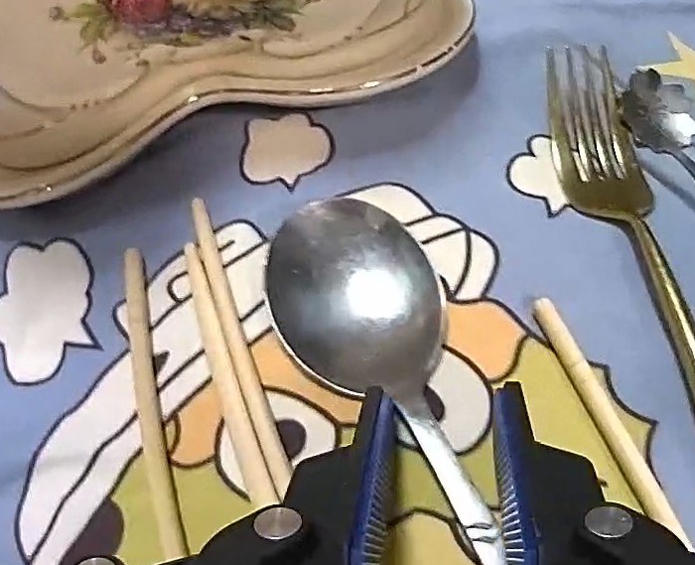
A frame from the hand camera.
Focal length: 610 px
Please report how much more distance separates the camera from the point at (550,5) than from the point at (373,153). (in centimeters) Return JSON. -> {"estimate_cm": 3.5}
From the point at (29,120), how far is the point at (373,153) (centimeters)? Return JSON. -> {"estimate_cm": 10.1}
Where along the depth axis is the point at (433,85), counting from the camera (centimeters)? Return JSON. -> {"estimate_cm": 19.4}
is the point at (14,509) nearer to camera compared to the point at (596,207)
Return JSON. -> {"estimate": true}
How far is the point at (433,85) to the point at (14,509) (centimeters)? Return JSON. -> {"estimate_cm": 17.6}
